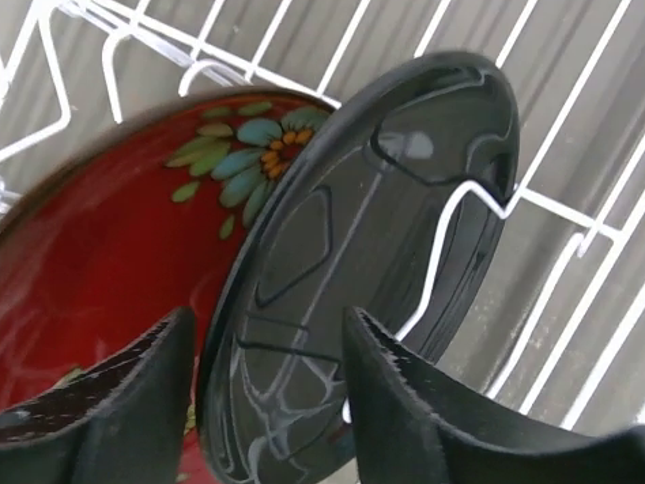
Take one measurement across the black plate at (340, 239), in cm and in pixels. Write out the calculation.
Physical span ≈ 12.7 cm
Opposite edges: (220, 478), (475, 54)
Span in the image = √((475 - 220)² + (478 - 54)²) = 495 px
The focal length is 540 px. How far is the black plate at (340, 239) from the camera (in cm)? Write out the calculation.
Distance from the camera = focal length · physical span / span in the image = 540 · 12.7 / 495 = 13.9 cm
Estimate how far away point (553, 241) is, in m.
0.226
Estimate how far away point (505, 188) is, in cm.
18.2
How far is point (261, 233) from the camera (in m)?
0.106
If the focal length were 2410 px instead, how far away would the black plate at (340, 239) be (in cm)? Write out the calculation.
Distance from the camera = focal length · physical span / span in the image = 2410 · 12.7 / 495 = 61.8 cm
